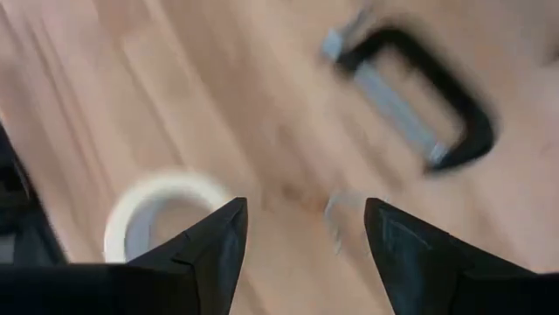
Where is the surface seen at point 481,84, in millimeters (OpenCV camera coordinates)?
(190, -71, 265)

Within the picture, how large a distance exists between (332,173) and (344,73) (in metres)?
0.09

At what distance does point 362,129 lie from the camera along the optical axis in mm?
266

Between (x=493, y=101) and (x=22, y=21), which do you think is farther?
(x=22, y=21)

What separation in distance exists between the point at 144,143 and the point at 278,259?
169 millimetres

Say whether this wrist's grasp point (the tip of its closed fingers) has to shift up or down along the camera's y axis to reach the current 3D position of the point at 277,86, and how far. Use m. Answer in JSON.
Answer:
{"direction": "up", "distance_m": 0.089}

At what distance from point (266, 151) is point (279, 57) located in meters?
0.09

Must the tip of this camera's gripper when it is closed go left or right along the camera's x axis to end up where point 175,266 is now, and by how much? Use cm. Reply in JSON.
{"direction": "left", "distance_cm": 3.2}

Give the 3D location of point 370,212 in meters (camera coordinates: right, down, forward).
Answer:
(0.032, 0.019, 0.101)

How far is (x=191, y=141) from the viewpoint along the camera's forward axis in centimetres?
27.1

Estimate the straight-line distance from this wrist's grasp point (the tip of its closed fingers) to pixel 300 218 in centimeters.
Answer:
15.7

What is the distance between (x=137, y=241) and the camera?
24.2cm

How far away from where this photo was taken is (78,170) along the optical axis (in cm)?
27.3

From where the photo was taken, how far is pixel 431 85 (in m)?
0.26

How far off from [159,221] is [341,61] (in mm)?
225

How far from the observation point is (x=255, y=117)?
0.27 m

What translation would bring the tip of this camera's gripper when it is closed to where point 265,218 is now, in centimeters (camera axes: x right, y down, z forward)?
(-2.5, 3.6, 15.4)

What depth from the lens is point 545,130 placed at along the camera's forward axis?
25.9 centimetres

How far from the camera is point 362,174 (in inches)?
10.35

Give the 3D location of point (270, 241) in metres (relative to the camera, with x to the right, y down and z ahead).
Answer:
(-0.010, 0.075, 0.261)

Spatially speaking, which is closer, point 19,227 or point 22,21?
point 19,227

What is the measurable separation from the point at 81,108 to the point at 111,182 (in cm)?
8.0

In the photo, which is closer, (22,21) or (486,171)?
(486,171)

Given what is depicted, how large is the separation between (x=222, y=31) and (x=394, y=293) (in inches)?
10.76

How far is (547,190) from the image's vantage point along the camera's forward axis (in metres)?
0.26
